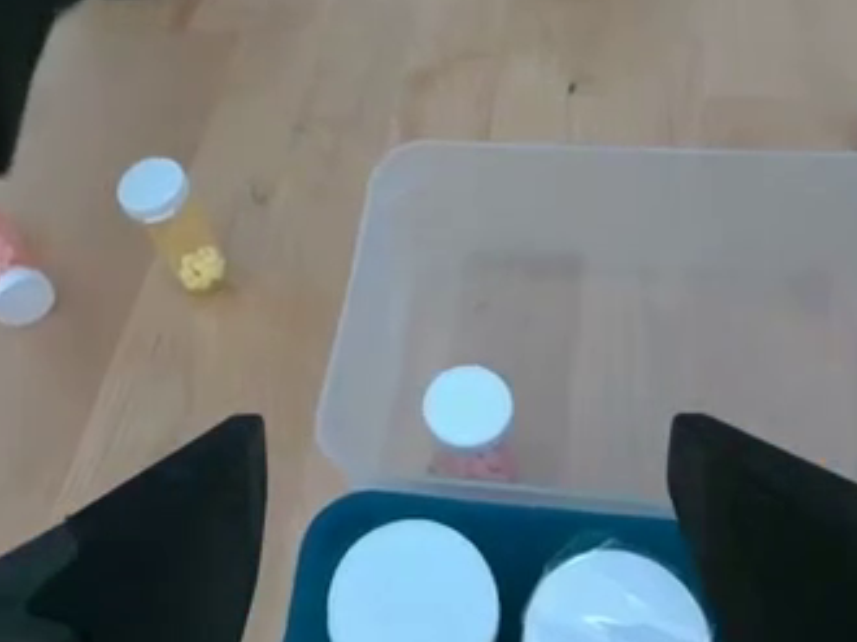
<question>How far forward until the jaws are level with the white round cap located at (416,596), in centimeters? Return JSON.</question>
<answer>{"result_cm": 8.1}</answer>
